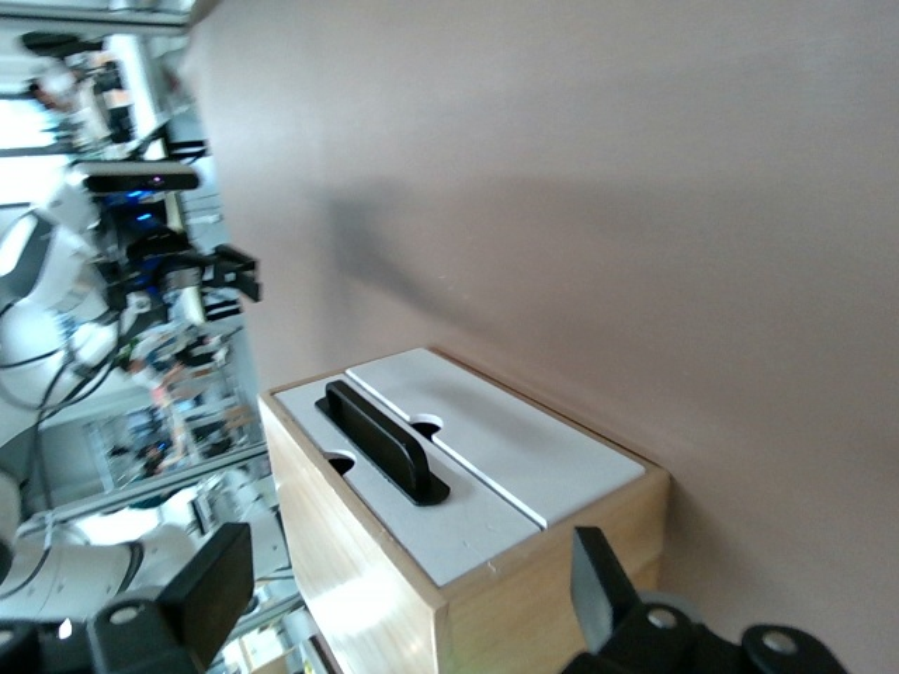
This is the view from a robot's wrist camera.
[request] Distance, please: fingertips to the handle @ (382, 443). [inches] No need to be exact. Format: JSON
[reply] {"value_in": 10}
